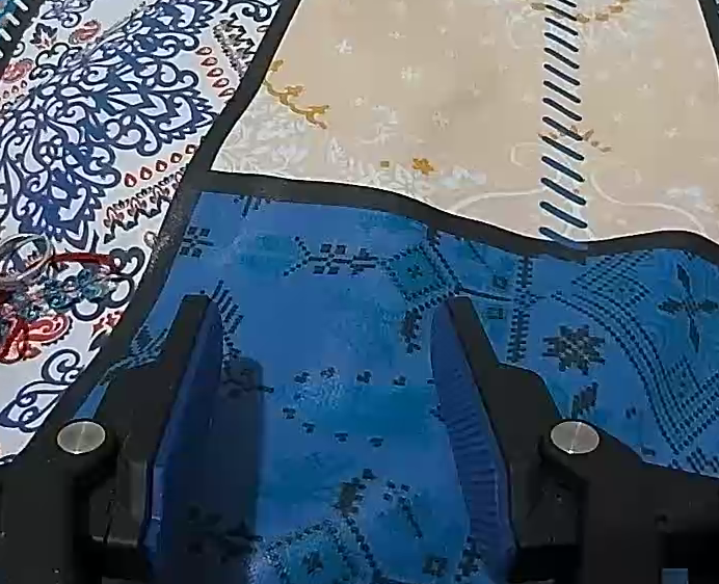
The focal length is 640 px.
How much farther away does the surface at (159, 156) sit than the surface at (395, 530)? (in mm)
Approximately 74 mm.
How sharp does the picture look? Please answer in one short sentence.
The picture is a little soft and grainy, but the patterns are still easy to make out.
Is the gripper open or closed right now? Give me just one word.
Open
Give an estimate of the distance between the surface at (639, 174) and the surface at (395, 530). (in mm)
Approximately 130 mm.
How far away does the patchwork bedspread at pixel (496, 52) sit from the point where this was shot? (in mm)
Approximately 218 mm.
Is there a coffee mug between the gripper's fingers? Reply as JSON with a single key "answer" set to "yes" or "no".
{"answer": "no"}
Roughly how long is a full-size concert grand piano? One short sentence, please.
A full-size concert grand piano is about 2.7 metres (9 feet) long.
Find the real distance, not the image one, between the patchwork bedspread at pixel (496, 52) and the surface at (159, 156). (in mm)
Approximately 125 mm.
